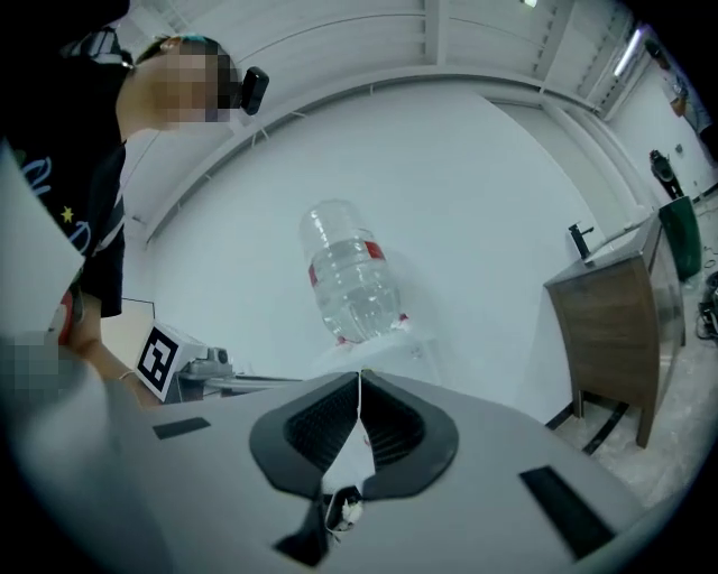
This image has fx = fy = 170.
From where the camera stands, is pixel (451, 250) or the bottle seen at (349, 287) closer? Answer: the bottle seen at (349, 287)
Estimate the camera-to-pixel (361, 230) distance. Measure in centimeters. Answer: 48.4 cm
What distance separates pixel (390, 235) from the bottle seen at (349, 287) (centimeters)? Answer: 41.5 cm
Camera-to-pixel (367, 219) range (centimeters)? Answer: 77.1 cm
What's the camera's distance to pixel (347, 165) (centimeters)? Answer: 86.3 cm
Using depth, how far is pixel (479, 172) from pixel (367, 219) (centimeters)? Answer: 69.1 cm
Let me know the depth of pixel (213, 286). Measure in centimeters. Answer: 90.6 cm
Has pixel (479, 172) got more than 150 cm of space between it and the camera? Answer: no
